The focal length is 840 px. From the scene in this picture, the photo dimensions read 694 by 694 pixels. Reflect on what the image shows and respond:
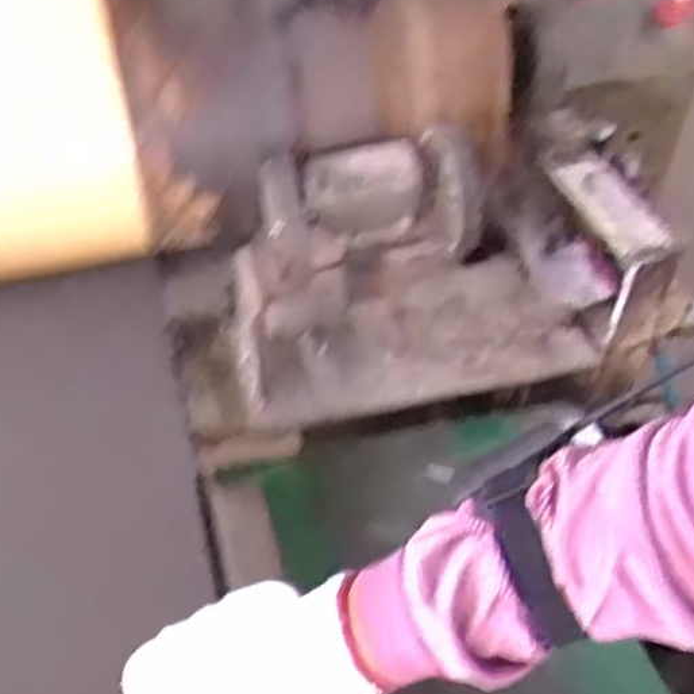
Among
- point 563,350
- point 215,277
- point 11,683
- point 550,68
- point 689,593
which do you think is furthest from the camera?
point 550,68

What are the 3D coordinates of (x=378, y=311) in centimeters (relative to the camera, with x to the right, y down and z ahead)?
(2.7, -3.1, 75.6)

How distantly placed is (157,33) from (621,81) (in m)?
0.603

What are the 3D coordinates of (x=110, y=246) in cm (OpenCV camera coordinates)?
(-19.6, -8.3, 68.4)

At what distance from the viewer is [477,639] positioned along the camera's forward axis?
388 mm

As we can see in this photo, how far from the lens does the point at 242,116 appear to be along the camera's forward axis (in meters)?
0.675

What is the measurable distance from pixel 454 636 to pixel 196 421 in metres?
0.343

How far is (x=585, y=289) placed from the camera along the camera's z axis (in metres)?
0.753

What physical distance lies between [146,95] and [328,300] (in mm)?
229

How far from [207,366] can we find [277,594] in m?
0.304

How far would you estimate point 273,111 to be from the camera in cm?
67.6

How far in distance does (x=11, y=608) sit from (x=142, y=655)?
0.796 feet

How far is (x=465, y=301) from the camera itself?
79.7 centimetres

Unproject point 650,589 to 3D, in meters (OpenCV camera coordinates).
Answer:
(0.128, 0.103, 0.364)

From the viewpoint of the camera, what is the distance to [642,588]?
0.364 metres

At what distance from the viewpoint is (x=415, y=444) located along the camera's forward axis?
67.7cm

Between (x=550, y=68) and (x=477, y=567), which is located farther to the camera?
(x=550, y=68)

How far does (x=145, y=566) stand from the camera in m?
0.674

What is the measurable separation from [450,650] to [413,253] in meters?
0.539

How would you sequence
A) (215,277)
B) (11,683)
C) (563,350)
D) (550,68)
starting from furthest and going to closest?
(550,68) → (215,277) → (563,350) → (11,683)

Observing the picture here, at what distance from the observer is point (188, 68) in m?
0.655

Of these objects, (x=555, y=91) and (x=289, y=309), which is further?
(x=555, y=91)
